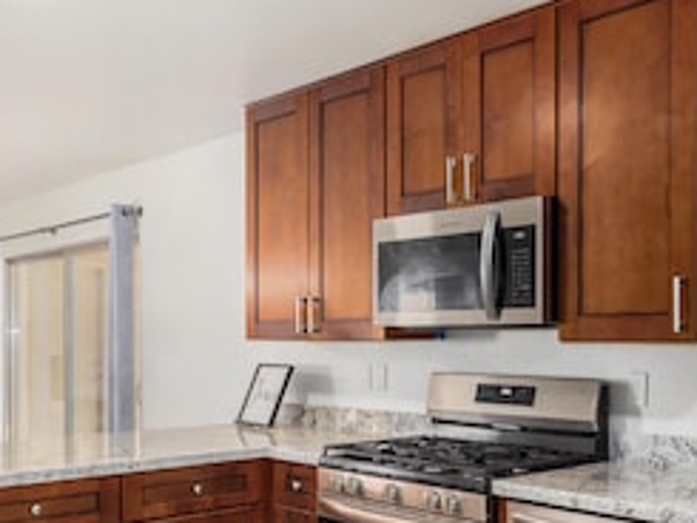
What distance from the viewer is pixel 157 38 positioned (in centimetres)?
324

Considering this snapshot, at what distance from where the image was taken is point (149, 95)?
3.95m

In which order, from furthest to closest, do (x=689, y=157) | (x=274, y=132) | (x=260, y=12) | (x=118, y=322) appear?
(x=118, y=322) → (x=274, y=132) → (x=260, y=12) → (x=689, y=157)

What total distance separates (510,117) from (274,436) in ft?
5.42

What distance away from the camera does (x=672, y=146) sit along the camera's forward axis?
101 inches

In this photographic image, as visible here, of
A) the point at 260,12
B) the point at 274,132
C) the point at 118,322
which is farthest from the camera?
the point at 118,322

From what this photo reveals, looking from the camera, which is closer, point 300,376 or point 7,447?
point 7,447

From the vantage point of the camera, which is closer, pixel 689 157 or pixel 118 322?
pixel 689 157

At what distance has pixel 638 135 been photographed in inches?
104

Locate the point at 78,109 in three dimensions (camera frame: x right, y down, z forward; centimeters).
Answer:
(-125, -69, 416)

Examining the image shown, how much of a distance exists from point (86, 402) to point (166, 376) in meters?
1.17

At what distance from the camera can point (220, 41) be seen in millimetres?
3281

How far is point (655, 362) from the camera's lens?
114 inches

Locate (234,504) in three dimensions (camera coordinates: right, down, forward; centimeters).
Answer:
(-43, 92, 328)

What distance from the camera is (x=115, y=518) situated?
2929 millimetres

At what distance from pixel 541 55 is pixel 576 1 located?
18 cm

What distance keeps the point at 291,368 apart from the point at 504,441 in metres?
1.26

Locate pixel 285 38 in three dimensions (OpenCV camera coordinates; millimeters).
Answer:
(-228, -778, 3258)

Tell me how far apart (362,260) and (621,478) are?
1.32 metres

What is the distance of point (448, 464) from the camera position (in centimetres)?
278

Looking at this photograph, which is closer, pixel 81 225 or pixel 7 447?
pixel 7 447

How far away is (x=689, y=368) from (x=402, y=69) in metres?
1.46

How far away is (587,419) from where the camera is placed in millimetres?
2933
